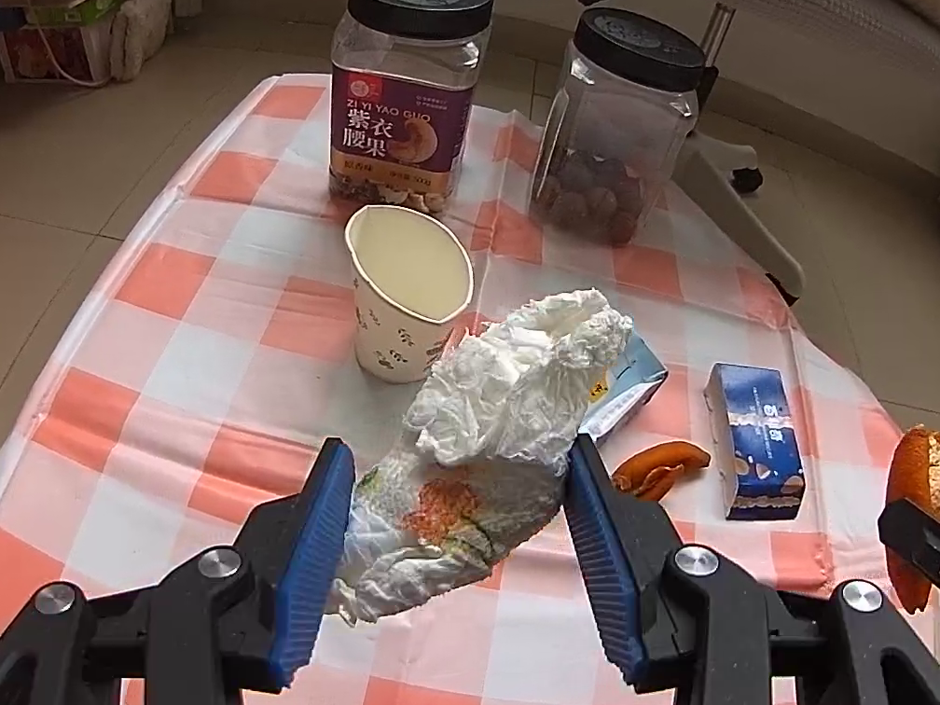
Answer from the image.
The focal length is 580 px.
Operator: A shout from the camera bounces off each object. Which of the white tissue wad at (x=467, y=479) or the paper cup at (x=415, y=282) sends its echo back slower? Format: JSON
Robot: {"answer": "the paper cup"}
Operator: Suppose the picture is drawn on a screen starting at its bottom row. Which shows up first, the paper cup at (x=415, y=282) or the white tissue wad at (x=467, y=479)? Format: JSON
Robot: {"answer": "the white tissue wad"}
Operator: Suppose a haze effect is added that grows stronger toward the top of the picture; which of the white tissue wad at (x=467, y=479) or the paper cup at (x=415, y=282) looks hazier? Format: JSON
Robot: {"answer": "the paper cup"}
